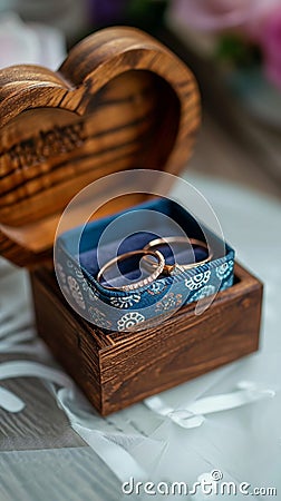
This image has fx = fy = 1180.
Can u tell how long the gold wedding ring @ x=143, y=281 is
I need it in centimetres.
2.0 centimetres
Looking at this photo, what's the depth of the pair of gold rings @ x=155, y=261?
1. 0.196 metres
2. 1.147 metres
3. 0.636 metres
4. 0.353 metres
4. 0.353 metres
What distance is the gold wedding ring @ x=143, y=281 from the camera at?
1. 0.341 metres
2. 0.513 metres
1. 0.341 metres
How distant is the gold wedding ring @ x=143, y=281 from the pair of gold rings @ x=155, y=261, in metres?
0.013 metres
